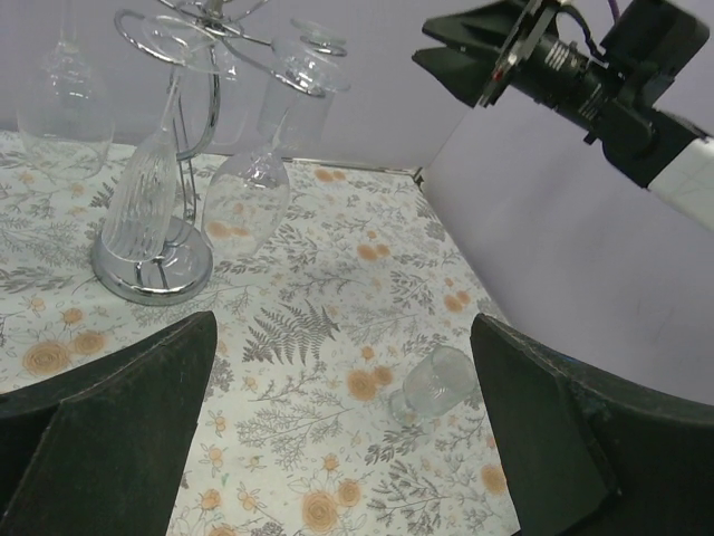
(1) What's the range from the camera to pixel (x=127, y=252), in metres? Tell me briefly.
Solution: Somewhere near 0.410 m.
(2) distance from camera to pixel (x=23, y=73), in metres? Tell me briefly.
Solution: I'd say 0.573 m.
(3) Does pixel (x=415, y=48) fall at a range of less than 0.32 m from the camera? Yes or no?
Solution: No
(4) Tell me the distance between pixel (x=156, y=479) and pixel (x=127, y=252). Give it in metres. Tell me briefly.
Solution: About 0.352 m, straight-line.
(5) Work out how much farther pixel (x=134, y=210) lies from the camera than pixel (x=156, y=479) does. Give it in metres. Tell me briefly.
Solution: Approximately 0.273 m.
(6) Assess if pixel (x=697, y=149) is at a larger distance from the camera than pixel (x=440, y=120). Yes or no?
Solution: No
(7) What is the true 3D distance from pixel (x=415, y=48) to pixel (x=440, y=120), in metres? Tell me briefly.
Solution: ~0.205 m
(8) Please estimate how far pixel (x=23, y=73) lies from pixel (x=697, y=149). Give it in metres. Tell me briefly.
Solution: Best guess: 0.768 m.
